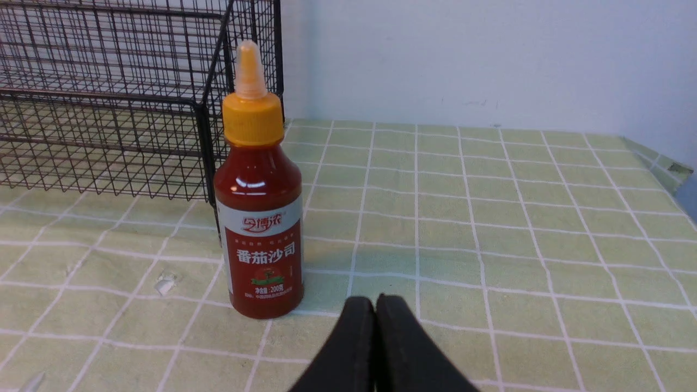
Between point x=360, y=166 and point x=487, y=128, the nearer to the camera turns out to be point x=360, y=166.
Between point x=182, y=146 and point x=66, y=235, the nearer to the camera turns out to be point x=66, y=235.
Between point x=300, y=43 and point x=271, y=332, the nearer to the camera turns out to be point x=271, y=332.
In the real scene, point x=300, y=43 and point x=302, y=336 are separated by 35 cm, point to point.
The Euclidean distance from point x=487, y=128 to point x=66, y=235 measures 45 cm.
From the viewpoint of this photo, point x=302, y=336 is 32 cm away.
